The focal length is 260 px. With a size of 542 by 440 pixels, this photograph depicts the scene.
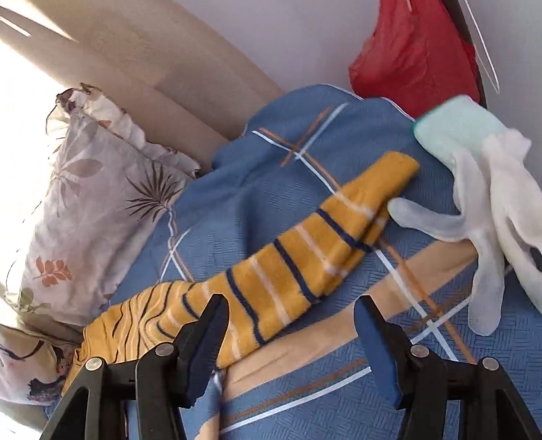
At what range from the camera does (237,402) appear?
12.3 cm

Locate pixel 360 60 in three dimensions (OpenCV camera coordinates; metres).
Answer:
(0.132, -0.249, 0.324)

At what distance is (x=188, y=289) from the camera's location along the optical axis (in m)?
0.186

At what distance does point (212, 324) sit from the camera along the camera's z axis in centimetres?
9.2

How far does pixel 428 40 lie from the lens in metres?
0.245

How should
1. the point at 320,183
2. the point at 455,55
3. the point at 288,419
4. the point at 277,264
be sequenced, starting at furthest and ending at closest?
1. the point at 455,55
2. the point at 320,183
3. the point at 277,264
4. the point at 288,419

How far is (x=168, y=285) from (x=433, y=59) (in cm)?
43.9

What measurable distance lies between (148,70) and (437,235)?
0.395 metres

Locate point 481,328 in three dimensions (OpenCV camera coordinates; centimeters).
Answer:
(9.1, 4.7, 7.7)

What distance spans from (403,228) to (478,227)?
0.141 ft

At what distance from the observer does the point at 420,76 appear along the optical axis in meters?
0.283

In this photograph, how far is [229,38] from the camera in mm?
314

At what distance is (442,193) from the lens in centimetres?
12.0

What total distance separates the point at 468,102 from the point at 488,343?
0.130 meters

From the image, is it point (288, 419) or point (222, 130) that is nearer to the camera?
point (288, 419)

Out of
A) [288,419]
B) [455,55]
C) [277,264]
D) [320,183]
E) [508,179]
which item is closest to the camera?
[508,179]

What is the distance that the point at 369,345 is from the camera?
0.274 feet

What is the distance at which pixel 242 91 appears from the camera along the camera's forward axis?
14.52 inches

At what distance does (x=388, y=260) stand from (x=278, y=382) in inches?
3.49

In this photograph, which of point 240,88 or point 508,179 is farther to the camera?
point 240,88

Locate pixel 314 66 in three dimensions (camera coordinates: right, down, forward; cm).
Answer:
(7.4, -28.0, 40.4)

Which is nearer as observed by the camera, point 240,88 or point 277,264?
point 277,264

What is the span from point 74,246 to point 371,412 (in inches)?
16.96
